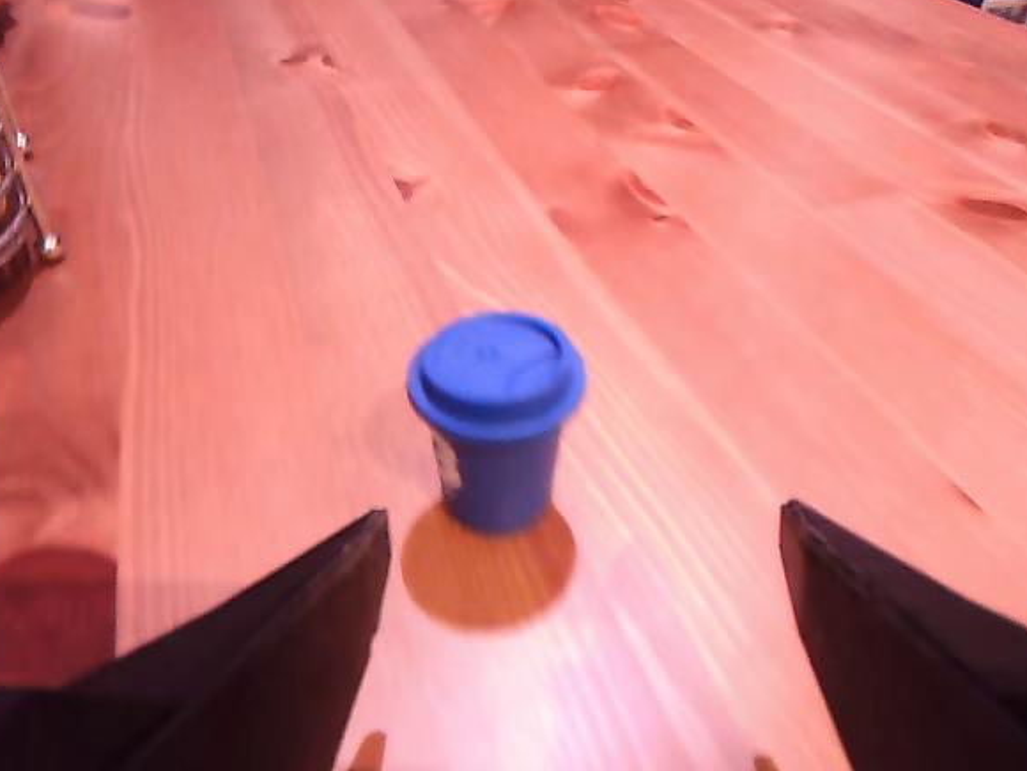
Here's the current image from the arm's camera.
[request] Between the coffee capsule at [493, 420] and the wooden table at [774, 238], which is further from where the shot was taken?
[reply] the wooden table
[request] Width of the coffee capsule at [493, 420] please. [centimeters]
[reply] approx. 3.3 centimeters
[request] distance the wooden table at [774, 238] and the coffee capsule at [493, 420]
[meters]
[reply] approx. 0.170 meters
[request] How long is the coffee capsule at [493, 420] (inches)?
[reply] approx. 1.9 inches
